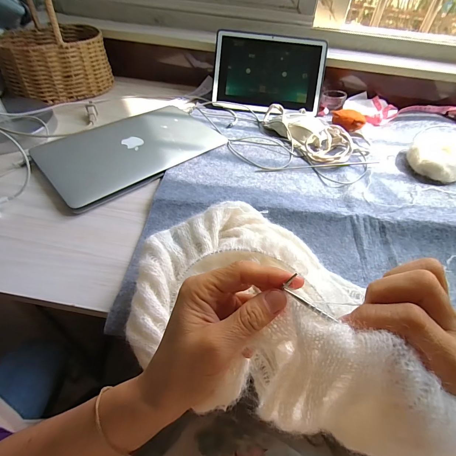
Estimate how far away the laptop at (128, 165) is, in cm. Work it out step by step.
Edges: (49, 183), (197, 120)
Physical size ≈ 29.1 cm
Size in the image = √((197 − 49)² + (183 − 120)²) = 161 px
Focal length ≈ 290 px
Depth = focal length × physical size / size in the image = 290 × 29.1 / 161 = 52.4 cm
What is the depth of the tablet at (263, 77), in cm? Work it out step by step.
Edges: (214, 68), (323, 80)
Physical size ≈ 24.1 cm
Size in the image = √((323 − 214)² + (80 − 68)²) = 110 px
Depth = focal length × physical size / size in the image = 290 × 24.1 / 110 = 63.5 cm
